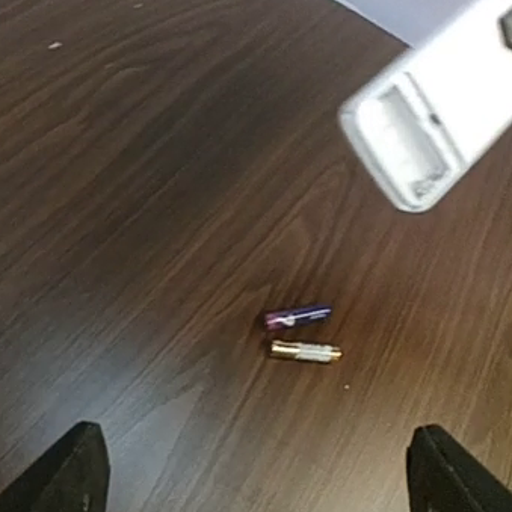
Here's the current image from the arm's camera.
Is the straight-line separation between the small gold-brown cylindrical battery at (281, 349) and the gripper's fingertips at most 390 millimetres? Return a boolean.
true
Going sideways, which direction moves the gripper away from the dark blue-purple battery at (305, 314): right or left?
left
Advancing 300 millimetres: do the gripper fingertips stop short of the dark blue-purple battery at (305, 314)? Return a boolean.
false
